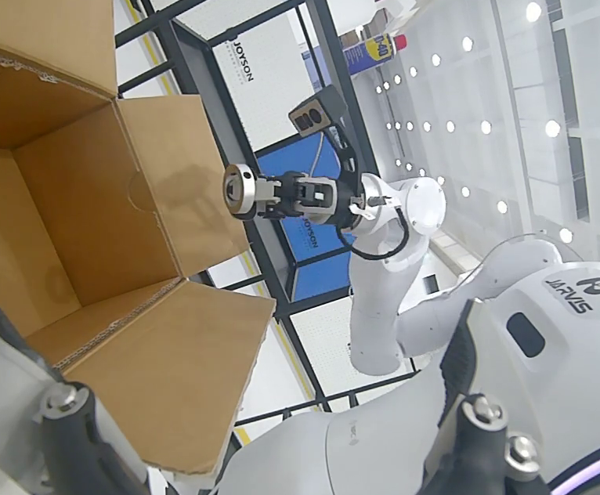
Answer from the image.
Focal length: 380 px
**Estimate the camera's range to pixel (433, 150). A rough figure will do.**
roughly 6.78 meters

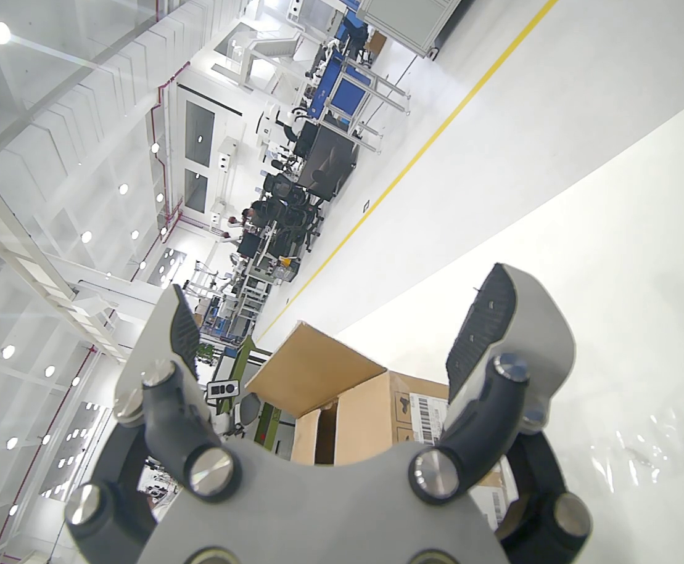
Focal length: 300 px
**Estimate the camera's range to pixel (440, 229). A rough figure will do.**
roughly 1.78 meters

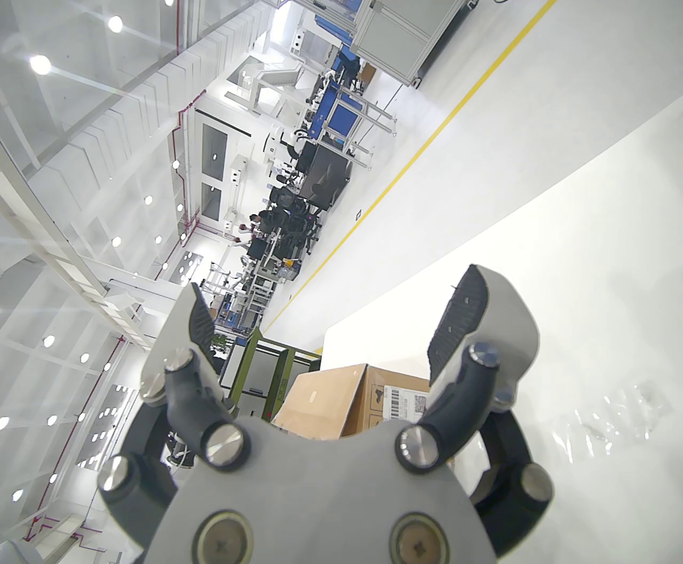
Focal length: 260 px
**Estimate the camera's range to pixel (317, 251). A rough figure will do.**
roughly 4.11 meters

